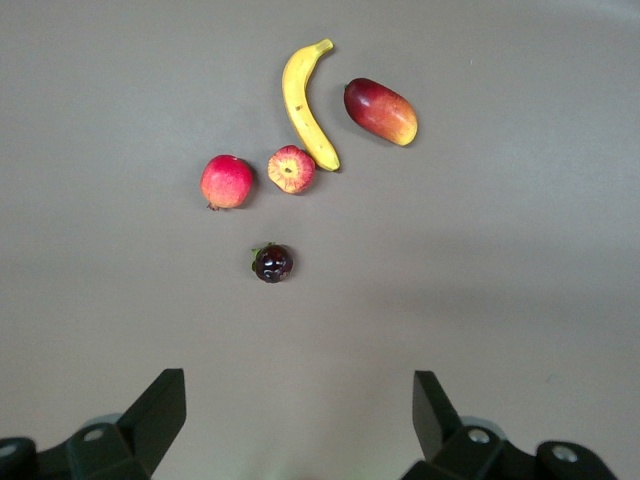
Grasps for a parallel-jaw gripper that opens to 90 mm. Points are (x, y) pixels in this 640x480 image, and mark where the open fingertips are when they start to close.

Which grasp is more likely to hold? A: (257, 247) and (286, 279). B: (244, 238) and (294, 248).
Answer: A

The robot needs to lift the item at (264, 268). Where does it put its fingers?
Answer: [[255, 245], [292, 278]]

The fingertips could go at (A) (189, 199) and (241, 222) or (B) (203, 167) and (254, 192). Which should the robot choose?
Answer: B

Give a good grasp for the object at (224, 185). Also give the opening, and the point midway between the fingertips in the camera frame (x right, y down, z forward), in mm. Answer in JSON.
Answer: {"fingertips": [[227, 151], [228, 211]], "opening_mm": 90, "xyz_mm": [-143, -94, 585]}

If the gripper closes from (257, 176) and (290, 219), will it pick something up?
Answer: No

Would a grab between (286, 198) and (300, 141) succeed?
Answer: Yes

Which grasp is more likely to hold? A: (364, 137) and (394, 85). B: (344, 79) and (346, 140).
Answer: A

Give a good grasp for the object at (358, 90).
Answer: [[366, 138], [394, 85]]

